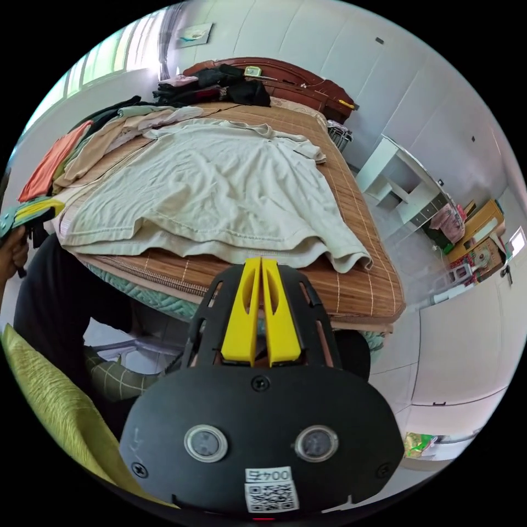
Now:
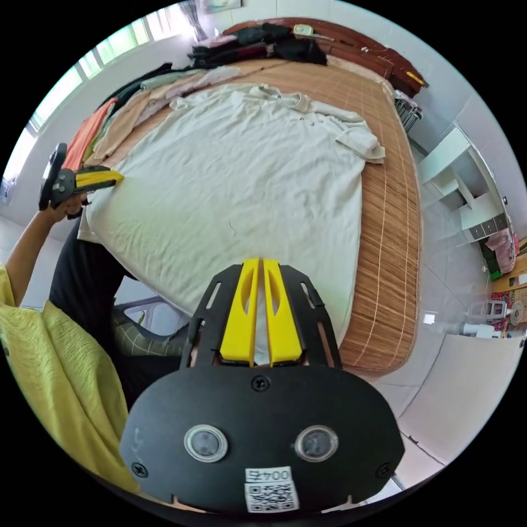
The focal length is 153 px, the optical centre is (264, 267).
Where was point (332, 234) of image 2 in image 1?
[313, 222]
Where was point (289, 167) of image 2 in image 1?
[265, 182]
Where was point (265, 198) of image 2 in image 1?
[255, 202]
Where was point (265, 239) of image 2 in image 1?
[268, 227]
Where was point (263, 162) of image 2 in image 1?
[244, 178]
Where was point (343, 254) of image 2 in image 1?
[326, 234]
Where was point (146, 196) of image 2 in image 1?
[135, 203]
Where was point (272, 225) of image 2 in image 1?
[268, 218]
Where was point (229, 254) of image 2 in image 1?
[242, 238]
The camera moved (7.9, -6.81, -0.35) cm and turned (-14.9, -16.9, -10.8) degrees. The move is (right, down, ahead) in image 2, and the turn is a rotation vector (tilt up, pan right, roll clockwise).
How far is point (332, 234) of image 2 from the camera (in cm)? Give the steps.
Same point in image 1: (313, 222)
Lens distortion: too large to triangulate
Depth by eye ≈ 19.8 cm
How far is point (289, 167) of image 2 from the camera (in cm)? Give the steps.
Same point in image 1: (265, 182)
Lens distortion: too large to triangulate
Depth by eye ≈ 22.6 cm
